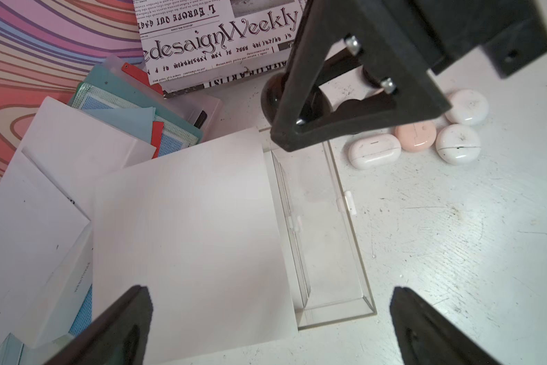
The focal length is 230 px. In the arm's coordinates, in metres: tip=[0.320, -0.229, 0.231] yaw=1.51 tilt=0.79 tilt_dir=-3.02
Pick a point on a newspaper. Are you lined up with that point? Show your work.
Newspaper: at (219, 16)
Spot straight below the gripper: (312, 264)
Error right in the image ~ -0.118 m
Error up in the image ~ 0.326 m
Image right, in the arm's axes = (cos(yaw), sin(yaw)) = (cos(1.51), sin(1.51)) = (0.061, 0.998)
Image up, in the arm's axes = (-sin(yaw), cos(yaw)) = (-0.998, 0.061)
Move = error right * image right + error up * image up = -0.118 * (0.061, 0.998) + 0.326 * (-0.998, 0.061) = (-0.333, -0.098) m
Target = tip + move = (0.320, -0.229) + (-0.333, -0.098) = (-0.013, -0.327) m
Length of the move = sqrt((-0.333)**2 + (-0.098)**2) = 0.347 m
Lined up (within 0.02 m)? 0.347 >= 0.02, so no
